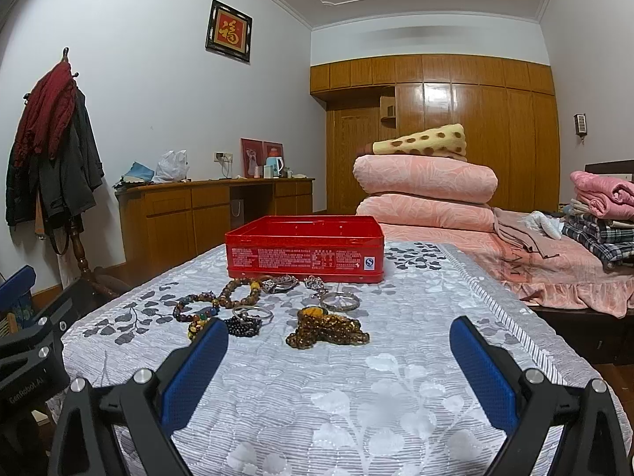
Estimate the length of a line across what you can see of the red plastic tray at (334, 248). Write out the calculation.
Actual span ≈ 23.7 cm
Opposite edges: (226, 249), (383, 249)
Span in pixels = 383 - 226 = 157 px
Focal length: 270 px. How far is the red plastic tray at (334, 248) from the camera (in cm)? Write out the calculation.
Depth = focal length · actual span / span in pixels = 270 · 23.7 / 157 = 40.8 cm
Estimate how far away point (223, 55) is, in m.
2.043
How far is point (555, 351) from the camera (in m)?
0.181
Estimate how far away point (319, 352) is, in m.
0.226
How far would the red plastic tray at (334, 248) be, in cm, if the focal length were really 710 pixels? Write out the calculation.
Depth = focal length · actual span / span in pixels = 710 · 23.7 / 157 = 107.2 cm
